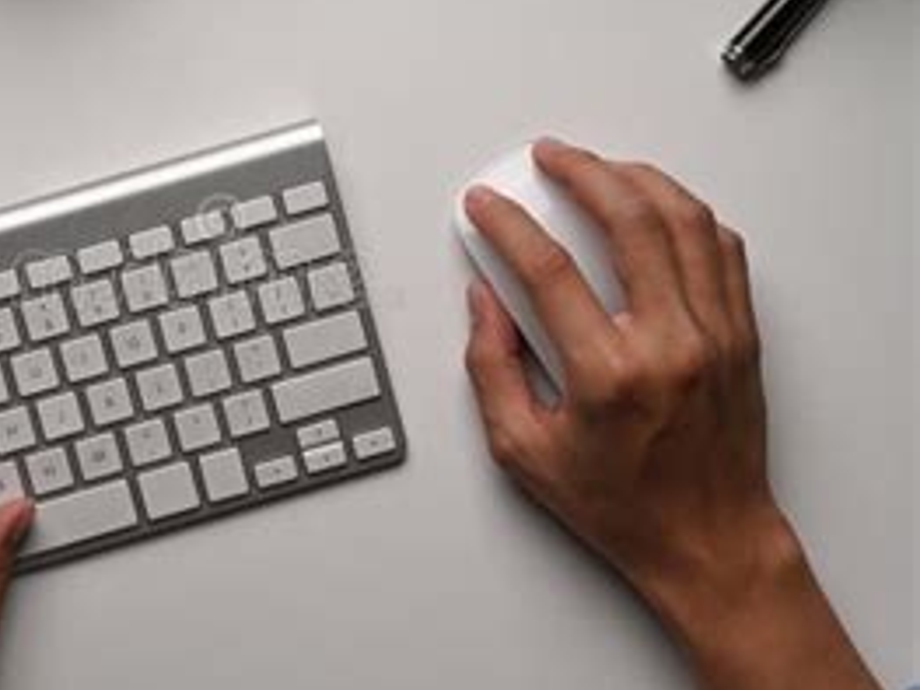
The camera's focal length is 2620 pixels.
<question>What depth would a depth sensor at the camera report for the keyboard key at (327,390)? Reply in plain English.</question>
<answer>Along the camera's viewing axis, the keyboard key at (327,390) is 0.944 m out.</answer>
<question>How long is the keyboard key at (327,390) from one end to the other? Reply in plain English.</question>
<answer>The estimate for the length of the keyboard key at (327,390) is 0.037 m.</answer>
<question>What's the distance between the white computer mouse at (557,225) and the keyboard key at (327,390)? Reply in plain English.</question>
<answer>The actual distance between the white computer mouse at (557,225) and the keyboard key at (327,390) is close to 0.103 m.</answer>
